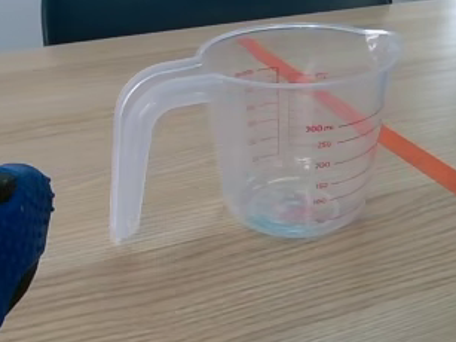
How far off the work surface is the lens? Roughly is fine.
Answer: 0.17 meters.
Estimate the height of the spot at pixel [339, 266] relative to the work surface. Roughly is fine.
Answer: 0.00 meters.
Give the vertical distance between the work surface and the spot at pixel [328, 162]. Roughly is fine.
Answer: 0.05 meters.
